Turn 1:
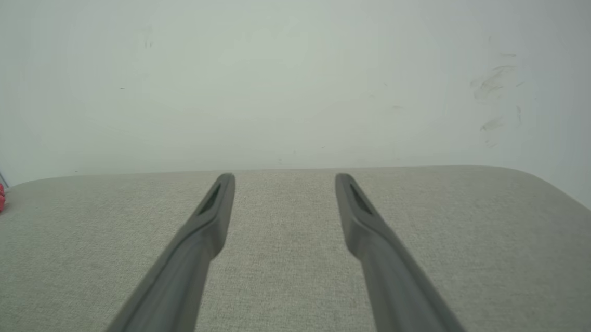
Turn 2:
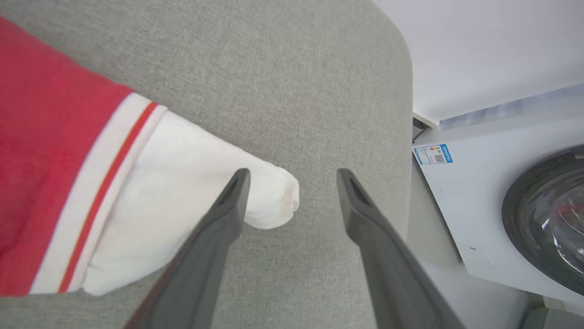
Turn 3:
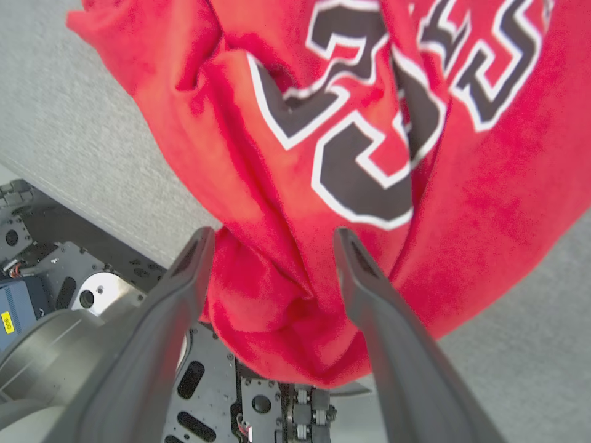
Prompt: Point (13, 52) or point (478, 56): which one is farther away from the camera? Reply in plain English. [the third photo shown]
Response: Of point (13, 52) and point (478, 56), the one farther from the camera is point (13, 52).

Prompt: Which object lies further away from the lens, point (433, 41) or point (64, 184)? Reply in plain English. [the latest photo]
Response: For point (433, 41) versus point (64, 184), the deeper object is point (64, 184).

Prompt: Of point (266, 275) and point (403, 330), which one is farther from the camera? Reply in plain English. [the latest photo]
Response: Of the pair point (403, 330) and point (266, 275), the one farther out is point (266, 275).

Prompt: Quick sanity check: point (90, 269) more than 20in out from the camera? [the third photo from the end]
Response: no

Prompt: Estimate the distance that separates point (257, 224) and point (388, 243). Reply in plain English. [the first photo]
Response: Taking depth into account, point (257, 224) and point (388, 243) are 10.1in apart.

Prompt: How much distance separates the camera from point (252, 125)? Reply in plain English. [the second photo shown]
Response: Point (252, 125) lies at roughly 6.5in from the camera.

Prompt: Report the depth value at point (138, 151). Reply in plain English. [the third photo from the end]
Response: The picture puts point (138, 151) at a depth of 26.2in.

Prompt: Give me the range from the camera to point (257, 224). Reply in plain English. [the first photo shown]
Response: Point (257, 224) lies at roughly 12.4in from the camera.

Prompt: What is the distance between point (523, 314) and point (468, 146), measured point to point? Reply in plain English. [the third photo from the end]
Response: The estimated distance from point (468, 146) to point (523, 314) is 18.1in.

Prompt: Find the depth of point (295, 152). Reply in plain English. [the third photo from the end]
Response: Point (295, 152) is at a depth of 24.6in.

